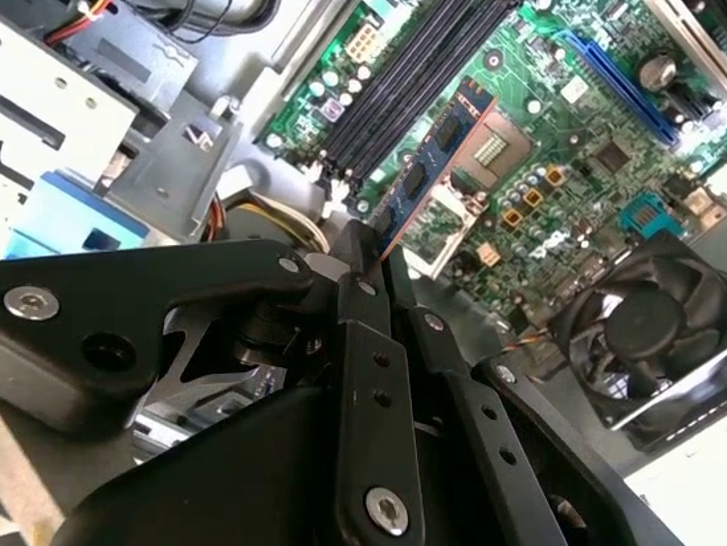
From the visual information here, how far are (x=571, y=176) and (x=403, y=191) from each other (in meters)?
0.238

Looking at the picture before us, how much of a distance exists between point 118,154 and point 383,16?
0.151 m

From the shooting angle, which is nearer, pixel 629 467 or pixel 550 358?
pixel 629 467

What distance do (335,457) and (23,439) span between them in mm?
39

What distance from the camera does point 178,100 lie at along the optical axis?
0.290 meters

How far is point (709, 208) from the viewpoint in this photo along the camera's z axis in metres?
0.334

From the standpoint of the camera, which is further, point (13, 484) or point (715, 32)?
point (715, 32)

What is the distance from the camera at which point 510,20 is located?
29.5 cm

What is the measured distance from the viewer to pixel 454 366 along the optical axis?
11.1 centimetres

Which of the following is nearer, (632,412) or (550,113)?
(632,412)

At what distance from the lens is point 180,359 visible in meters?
0.093

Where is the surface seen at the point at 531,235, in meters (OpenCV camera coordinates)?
(0.117, -0.026, 0.368)

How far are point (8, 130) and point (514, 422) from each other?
17.9 centimetres

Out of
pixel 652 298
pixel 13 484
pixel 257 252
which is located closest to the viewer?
pixel 13 484

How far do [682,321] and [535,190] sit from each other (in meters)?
0.119

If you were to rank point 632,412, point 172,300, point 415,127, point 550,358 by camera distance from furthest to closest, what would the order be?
point 550,358
point 415,127
point 632,412
point 172,300

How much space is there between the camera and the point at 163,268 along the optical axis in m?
0.089

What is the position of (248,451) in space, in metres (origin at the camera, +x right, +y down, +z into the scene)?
(-0.015, 0.024, 0.070)

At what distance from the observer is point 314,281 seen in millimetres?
118

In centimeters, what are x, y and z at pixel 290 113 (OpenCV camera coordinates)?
(-4.4, -9.6, 31.4)

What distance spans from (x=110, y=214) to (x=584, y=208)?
11.88 inches

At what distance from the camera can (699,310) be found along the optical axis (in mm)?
269

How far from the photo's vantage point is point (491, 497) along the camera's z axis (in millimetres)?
73
